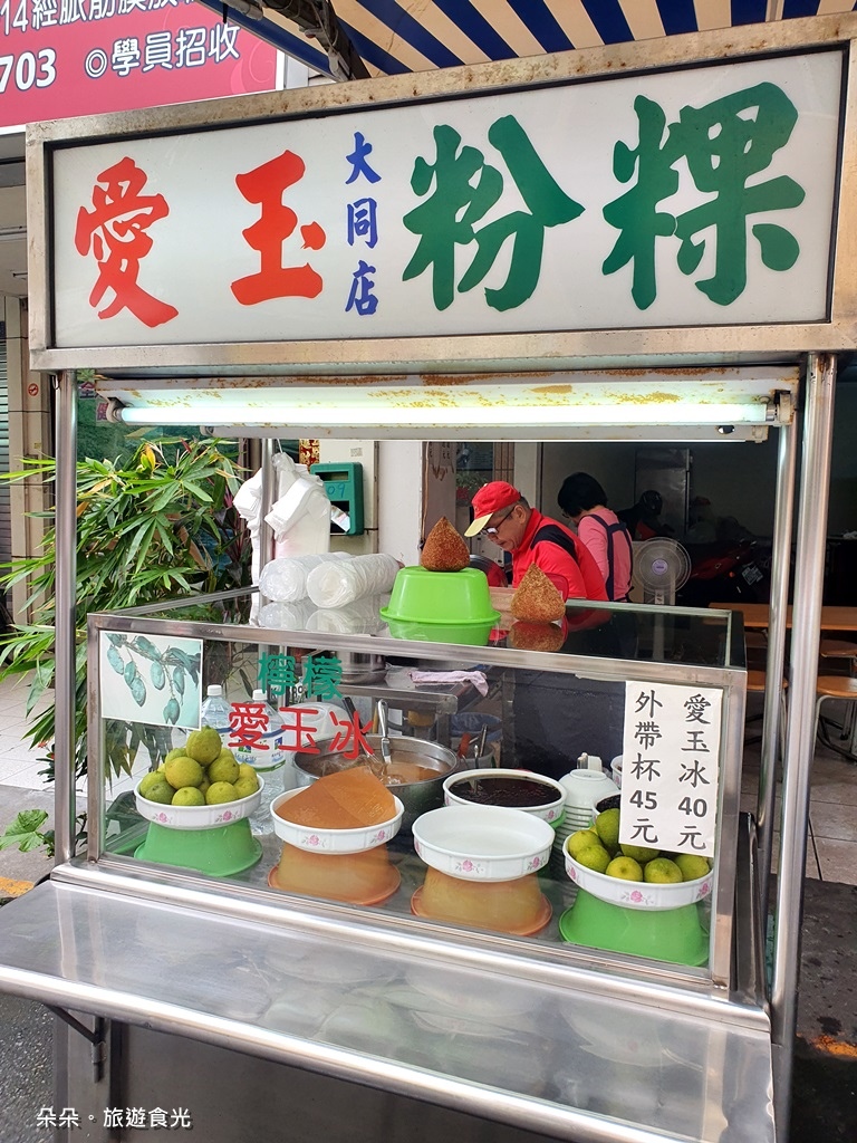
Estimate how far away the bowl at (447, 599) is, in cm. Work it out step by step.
Edges: (381, 612), (498, 614)
Physical span ≈ 24.1 cm
Apparent span = √((498 - 381)² + (614 - 612)²) = 117 px
Focal length ≈ 860 px
Depth = focal length × physical span / apparent span = 860 × 24.1 / 117 = 177.1 cm
